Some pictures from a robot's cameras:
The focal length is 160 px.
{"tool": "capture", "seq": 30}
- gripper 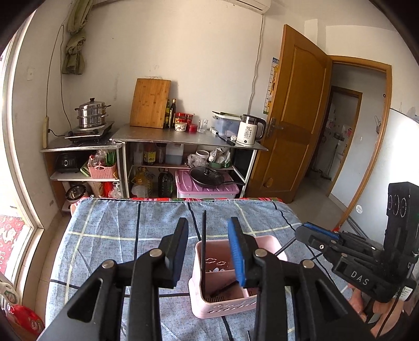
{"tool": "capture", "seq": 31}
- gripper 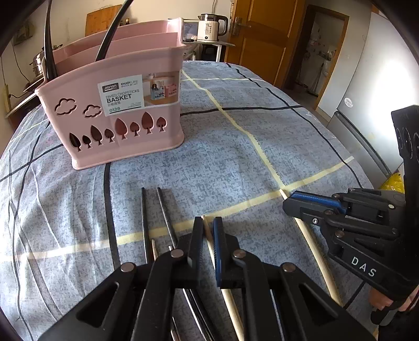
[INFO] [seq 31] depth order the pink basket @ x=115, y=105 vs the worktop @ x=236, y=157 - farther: worktop
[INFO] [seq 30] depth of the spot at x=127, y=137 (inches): 38.0
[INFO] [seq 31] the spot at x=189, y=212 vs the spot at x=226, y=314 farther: spot at x=189, y=212
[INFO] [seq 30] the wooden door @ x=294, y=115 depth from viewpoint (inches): 50.1
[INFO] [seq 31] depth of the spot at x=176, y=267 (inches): 2.9
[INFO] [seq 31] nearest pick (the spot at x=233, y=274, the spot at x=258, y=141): spot at x=233, y=274
